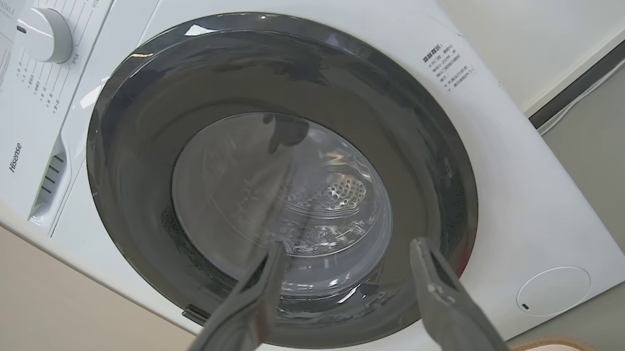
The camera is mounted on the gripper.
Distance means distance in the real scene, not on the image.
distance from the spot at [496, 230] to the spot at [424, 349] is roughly 26.6 cm
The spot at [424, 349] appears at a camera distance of 49.7 cm.
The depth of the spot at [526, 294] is 41.8 cm.
